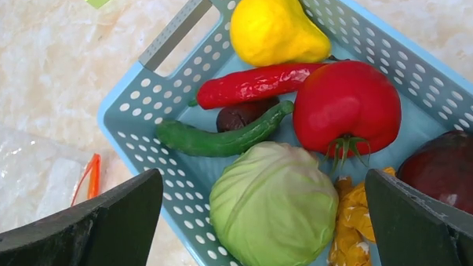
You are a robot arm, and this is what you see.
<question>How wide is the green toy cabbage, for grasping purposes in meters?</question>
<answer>The physical width of the green toy cabbage comes out to 0.088 metres.</answer>
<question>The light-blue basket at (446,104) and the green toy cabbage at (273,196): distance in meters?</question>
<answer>Taking depth into account, the light-blue basket at (446,104) and the green toy cabbage at (273,196) are 0.140 metres apart.</answer>
